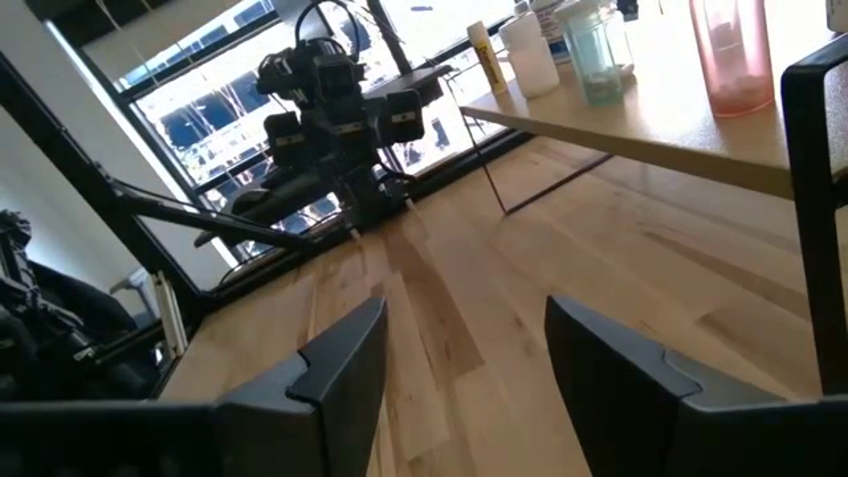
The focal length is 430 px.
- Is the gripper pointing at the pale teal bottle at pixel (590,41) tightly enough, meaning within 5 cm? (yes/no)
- No.
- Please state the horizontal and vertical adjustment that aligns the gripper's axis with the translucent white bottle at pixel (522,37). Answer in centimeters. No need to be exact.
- It's 6 cm right and 9 cm up in the gripper's frame.
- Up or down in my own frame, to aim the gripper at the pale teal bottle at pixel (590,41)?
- To aim directly at the pale teal bottle at pixel (590,41), the end effector must shift, in its own frame, up.
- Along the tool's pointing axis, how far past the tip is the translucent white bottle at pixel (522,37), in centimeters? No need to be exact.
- The translucent white bottle at pixel (522,37): 28 cm.
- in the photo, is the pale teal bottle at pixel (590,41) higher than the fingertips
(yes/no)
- Yes.
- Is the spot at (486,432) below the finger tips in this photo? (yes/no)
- Yes.
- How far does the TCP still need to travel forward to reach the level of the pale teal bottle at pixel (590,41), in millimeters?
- About 179 mm along the axis.
